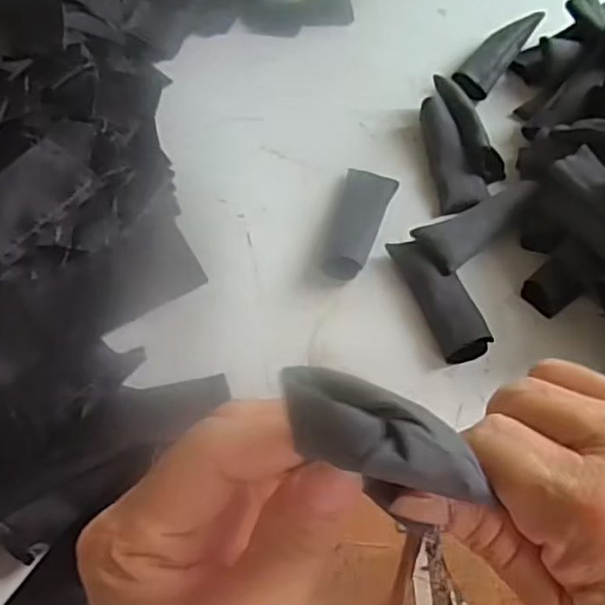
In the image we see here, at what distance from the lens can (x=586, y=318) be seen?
18.50 inches

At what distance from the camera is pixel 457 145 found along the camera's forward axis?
542 millimetres

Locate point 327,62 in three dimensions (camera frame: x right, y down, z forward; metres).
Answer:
(0.025, -0.225, 0.646)

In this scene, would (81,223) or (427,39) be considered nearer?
(81,223)

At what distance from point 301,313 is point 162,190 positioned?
0.497 ft

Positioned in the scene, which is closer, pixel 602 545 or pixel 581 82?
pixel 602 545

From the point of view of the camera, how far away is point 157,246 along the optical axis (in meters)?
0.503

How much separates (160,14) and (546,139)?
38.6cm

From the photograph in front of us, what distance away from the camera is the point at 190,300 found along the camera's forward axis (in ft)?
1.598

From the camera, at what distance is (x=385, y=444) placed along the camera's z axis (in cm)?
13.7

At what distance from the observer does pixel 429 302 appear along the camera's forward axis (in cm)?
46.9

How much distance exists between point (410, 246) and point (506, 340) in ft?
0.327

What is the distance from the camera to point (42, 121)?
522 mm

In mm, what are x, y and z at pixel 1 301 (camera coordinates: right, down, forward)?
(-198, 0, 459)

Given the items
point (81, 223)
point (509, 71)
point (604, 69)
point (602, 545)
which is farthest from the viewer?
point (509, 71)

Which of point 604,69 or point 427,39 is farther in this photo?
point 427,39

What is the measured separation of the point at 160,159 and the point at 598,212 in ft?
1.114

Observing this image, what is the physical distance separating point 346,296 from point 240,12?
348 mm

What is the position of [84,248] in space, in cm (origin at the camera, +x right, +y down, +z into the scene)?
(-15.2, -3.7, 48.7)

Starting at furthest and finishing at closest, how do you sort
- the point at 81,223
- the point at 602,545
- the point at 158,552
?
the point at 81,223
the point at 158,552
the point at 602,545

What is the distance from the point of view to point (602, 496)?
13.8 cm

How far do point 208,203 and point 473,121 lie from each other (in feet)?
0.740

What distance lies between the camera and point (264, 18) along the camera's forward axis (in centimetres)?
67.9
